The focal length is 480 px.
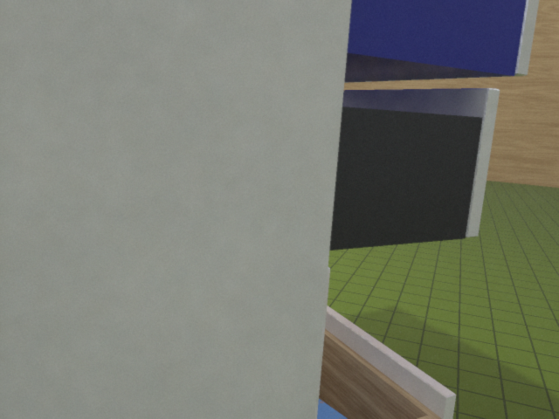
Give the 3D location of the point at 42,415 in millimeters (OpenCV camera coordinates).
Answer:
(-121, 105, 248)

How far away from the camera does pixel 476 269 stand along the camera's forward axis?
4.043 ft

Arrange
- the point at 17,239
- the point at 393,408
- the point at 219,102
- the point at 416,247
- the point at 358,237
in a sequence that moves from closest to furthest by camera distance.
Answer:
1. the point at 17,239
2. the point at 219,102
3. the point at 358,237
4. the point at 393,408
5. the point at 416,247

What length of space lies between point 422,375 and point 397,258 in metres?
0.85

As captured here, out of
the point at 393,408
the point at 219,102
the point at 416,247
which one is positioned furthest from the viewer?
the point at 416,247

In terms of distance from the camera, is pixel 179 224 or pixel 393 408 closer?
pixel 179 224

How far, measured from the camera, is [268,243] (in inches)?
11.38

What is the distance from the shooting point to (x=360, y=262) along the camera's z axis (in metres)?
1.23

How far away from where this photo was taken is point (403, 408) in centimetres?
45.5

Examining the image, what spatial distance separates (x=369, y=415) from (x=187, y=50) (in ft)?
1.37

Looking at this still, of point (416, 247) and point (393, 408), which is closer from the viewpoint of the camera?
point (393, 408)

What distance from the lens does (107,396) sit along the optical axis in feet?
0.86

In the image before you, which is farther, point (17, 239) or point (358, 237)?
point (358, 237)

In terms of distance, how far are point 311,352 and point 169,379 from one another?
9.5 centimetres

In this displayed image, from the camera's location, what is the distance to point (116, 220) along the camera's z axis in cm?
24.5

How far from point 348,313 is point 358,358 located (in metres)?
0.39

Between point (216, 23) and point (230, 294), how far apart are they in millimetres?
150

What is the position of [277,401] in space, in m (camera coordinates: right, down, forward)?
(-0.001, 0.125, 0.317)

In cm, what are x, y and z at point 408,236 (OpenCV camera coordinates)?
(9.6, 2.1, 36.2)

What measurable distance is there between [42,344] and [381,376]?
0.34 meters

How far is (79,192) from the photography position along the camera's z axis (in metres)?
0.23

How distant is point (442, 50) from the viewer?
13.40 inches

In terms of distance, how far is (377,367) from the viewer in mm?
501
